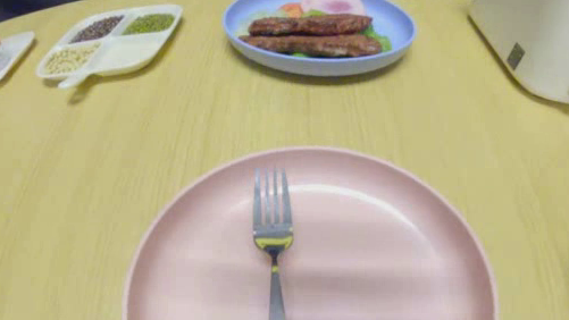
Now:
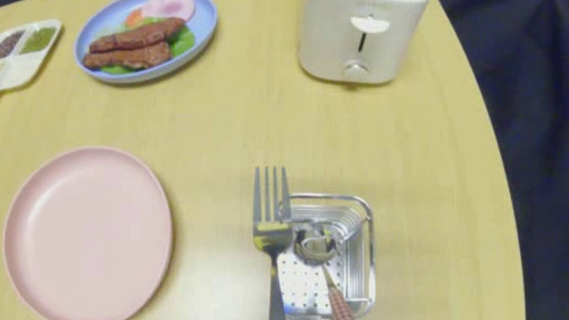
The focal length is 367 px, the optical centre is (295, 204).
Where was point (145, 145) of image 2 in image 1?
[381, 157]
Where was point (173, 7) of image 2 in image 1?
[339, 5]
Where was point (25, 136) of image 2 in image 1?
[144, 134]
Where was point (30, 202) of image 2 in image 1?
[178, 237]
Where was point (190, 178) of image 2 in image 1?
[464, 205]
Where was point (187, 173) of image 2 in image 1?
[458, 197]
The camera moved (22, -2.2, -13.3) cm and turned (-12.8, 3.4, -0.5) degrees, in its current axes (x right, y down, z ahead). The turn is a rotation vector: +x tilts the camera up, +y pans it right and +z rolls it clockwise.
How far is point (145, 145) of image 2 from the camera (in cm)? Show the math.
In image 1: (381, 157)
Lens distortion: too large to triangulate
Depth by eye: about 38.9 cm
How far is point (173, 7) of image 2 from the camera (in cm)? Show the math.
In image 1: (339, 5)
Lens distortion: too large to triangulate
Depth by eye: about 44.8 cm
